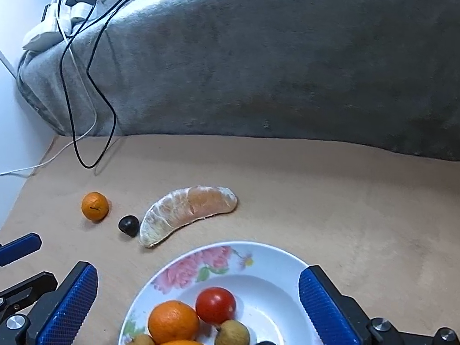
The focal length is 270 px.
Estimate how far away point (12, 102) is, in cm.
44.3
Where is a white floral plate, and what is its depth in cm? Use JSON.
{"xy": [261, 275], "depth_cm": 20.2}
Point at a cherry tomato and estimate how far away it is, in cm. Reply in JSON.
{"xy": [215, 306], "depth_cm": 19.3}
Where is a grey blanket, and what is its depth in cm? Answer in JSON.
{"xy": [403, 52], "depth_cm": 14.6}
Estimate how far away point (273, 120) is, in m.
0.285
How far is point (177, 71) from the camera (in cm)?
28.1
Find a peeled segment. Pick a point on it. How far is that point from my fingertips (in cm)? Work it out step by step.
Where the fingertips would meet: at (198, 267), depth ≈ 12.9 cm
Peeled segment: at (180, 207), depth ≈ 28.3 cm
Ahead = object depth − fingertip depth = 28.3 − 12.9 = 15.4 cm
Right of the fingertips ≈ -1.7 cm
Down from the fingertips ≈ -2.1 cm
Total distance = √(ahead² + right² + down²) = √(15.4² + (-1.7)² + (-2.1)²) = 15.6 cm
